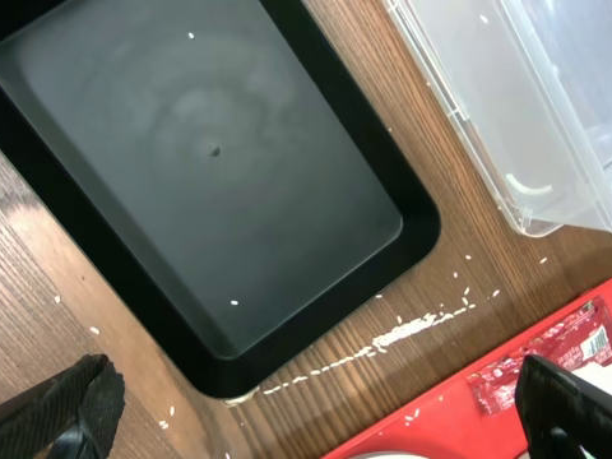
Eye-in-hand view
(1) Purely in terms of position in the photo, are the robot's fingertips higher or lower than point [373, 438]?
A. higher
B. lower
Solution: A.
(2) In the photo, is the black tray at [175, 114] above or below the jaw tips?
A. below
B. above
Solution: B.
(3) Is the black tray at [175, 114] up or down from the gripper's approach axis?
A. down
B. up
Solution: B.
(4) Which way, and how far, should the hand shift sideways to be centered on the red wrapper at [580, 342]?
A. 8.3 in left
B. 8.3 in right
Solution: B.
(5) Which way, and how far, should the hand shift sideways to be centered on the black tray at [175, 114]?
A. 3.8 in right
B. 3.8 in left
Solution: B.
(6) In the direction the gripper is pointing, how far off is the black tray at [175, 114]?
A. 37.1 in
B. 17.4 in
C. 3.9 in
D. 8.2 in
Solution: D.
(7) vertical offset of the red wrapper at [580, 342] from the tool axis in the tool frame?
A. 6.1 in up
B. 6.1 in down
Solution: B.
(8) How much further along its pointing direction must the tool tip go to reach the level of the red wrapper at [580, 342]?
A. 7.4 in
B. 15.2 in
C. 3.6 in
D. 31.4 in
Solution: A.
